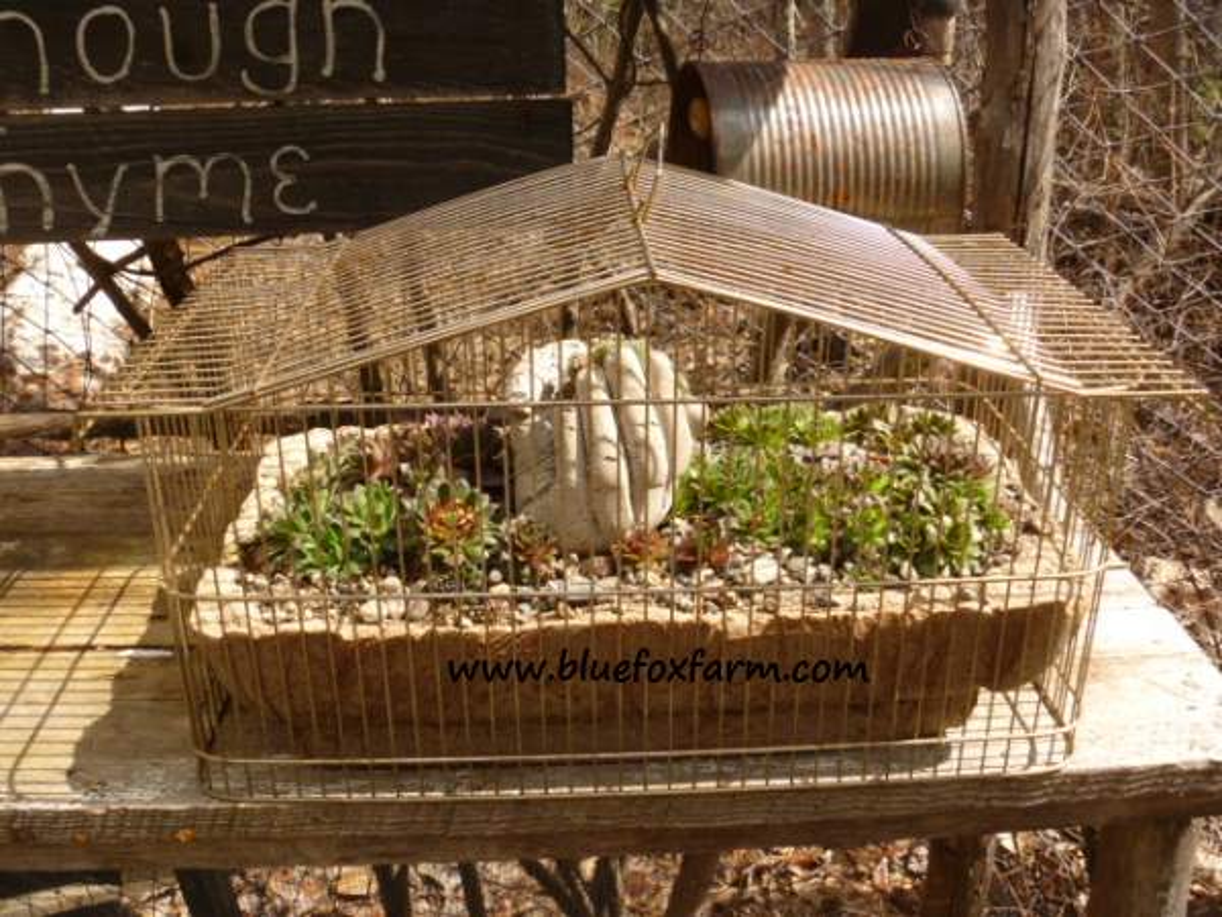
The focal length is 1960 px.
### Can you estimate how far the wire cage roof located at (624, 249) is from the rectangular cage base located at (646, 771) (inches)? Return JSON.
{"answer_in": 9}

### Estimate the physical length of the rectangular cage base from the picture. Use inches. Return JSON.
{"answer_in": 15}

### Please report the distance between the lens and the wire cage roof. Use inches. Return JSON.
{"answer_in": 33}

